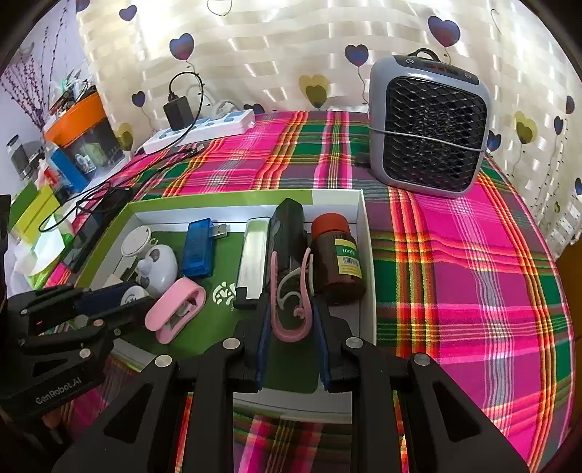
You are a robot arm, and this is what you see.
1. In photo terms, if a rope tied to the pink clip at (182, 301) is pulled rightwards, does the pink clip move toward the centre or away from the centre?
toward the centre
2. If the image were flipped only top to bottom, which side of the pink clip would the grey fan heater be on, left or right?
right
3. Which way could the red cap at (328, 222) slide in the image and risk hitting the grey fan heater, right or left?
right
